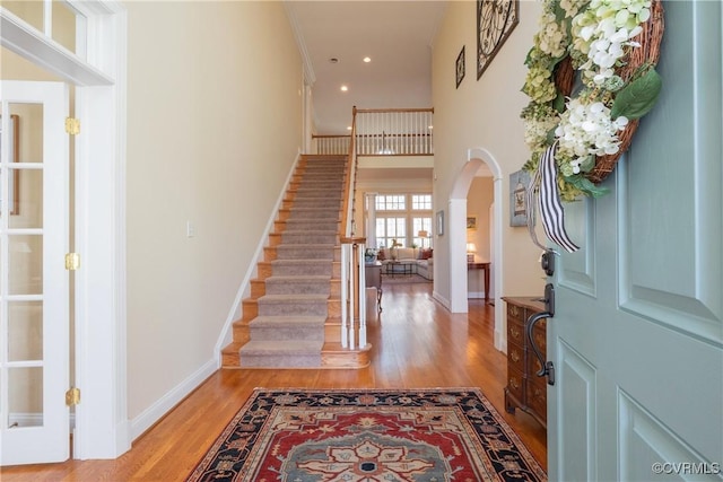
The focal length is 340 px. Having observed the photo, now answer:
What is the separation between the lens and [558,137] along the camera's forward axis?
0.80 meters

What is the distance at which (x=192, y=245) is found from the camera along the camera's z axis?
2680mm

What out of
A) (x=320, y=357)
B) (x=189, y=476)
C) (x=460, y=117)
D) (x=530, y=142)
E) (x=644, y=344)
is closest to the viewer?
(x=644, y=344)

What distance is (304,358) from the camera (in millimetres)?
3076

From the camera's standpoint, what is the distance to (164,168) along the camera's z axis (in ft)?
7.59

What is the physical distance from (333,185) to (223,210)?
2.93m

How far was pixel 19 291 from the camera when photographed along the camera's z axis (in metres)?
1.78

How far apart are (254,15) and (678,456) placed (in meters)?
5.15

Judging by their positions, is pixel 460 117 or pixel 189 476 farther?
pixel 460 117

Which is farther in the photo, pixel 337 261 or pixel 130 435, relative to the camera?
pixel 337 261

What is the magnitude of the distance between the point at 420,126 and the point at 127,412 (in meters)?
7.41

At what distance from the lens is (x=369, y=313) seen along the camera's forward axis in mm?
5492

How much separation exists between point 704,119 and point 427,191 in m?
11.6

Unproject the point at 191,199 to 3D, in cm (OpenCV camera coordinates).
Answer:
(-133, -33, 267)

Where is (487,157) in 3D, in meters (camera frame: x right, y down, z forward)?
(1.40, -0.93, 3.80)

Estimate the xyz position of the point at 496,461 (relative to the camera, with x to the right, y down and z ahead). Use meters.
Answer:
(0.70, 1.13, 1.76)

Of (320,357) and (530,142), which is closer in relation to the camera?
(530,142)

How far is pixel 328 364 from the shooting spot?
3.08 m

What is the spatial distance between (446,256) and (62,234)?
16.4 feet

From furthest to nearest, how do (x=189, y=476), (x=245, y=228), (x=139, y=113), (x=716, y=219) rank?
(x=245, y=228) → (x=139, y=113) → (x=189, y=476) → (x=716, y=219)

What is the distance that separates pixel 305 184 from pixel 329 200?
73 cm

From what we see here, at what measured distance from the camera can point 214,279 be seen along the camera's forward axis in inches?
120

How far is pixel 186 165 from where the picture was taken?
2.61m
